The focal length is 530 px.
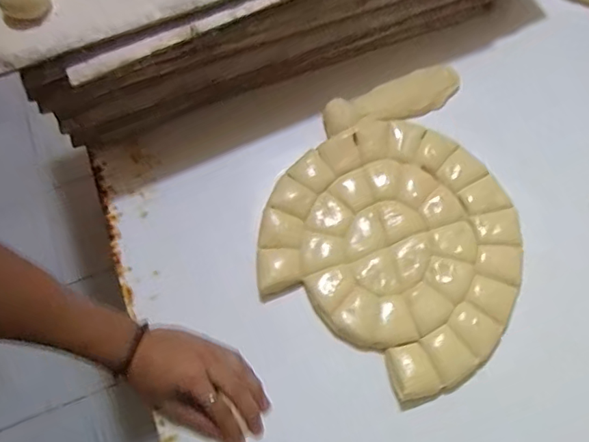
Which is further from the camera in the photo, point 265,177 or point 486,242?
point 265,177

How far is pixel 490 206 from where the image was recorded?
0.60 metres

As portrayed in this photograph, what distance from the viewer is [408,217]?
601 millimetres

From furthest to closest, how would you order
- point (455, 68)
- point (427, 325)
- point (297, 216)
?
point (455, 68) → point (297, 216) → point (427, 325)

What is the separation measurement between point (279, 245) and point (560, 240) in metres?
0.38

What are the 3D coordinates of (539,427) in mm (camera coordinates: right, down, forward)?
(320, 270, 693)

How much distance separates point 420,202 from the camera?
60.7 centimetres

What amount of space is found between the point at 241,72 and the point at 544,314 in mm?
506

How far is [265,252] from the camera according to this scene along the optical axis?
0.60m

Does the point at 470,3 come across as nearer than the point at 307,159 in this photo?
No

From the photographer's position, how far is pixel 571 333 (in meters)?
0.70

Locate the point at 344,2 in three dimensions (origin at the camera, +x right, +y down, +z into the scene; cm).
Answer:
(5.6, -24.4, 59.3)

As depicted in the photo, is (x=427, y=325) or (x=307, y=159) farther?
(x=307, y=159)

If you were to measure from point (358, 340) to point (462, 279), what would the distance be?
0.423ft

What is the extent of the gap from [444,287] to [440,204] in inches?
3.84

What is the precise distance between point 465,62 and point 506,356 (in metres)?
0.40

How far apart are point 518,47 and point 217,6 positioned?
371 millimetres

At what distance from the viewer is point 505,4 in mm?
759

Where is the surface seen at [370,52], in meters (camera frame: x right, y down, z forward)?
(0.102, -0.226, 0.710)

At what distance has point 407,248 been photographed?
1.923 ft

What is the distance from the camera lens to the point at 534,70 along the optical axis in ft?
2.12

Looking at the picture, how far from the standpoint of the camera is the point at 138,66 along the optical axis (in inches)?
22.78

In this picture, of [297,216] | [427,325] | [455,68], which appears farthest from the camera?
[455,68]
